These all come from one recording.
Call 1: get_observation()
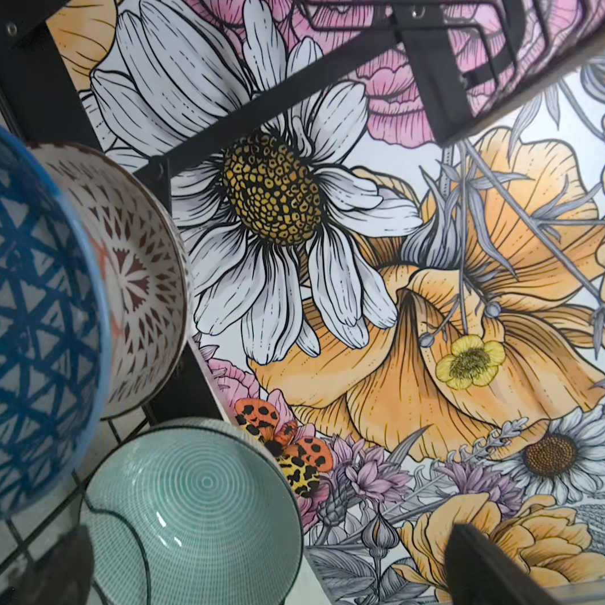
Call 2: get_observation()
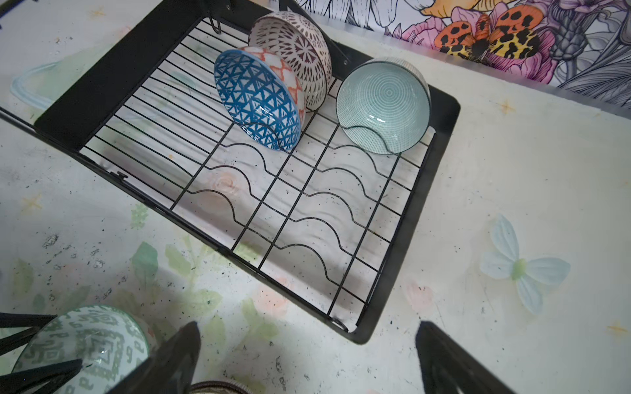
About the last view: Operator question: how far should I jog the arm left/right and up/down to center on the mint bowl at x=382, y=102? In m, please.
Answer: 0.096 right and 0.075 up
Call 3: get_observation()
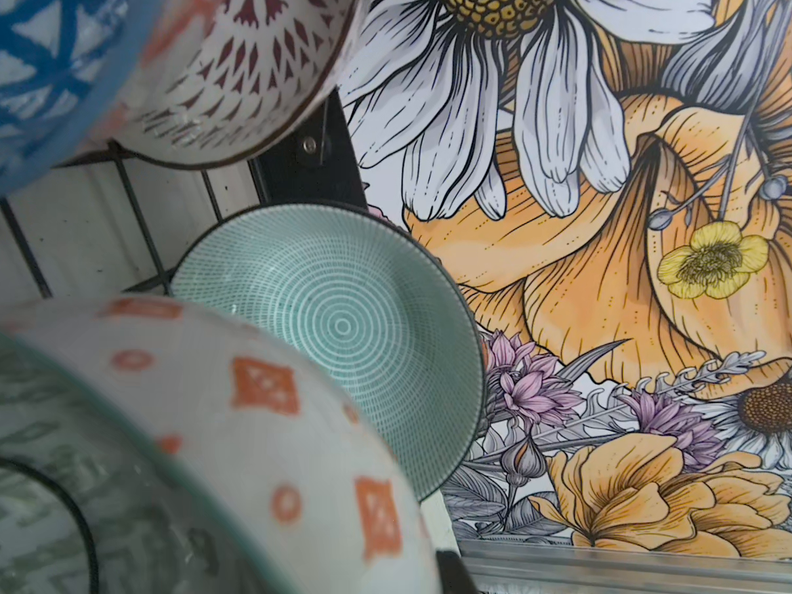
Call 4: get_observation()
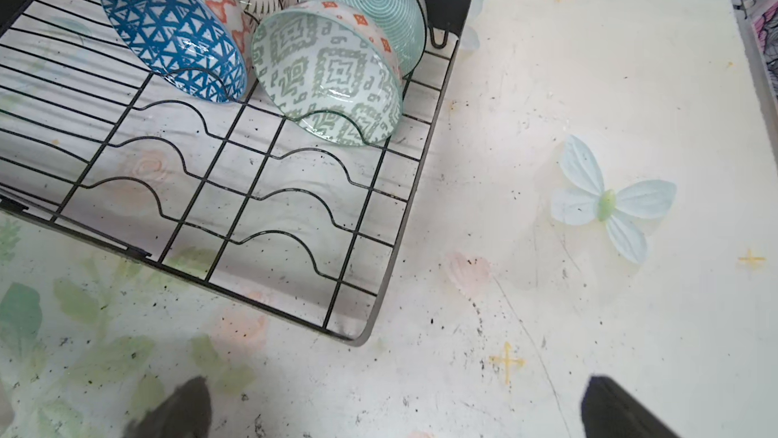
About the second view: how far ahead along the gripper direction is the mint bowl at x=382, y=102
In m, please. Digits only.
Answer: 0.243
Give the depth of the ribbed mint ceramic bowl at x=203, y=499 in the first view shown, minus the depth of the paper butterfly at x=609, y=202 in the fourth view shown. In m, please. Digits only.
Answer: -0.116
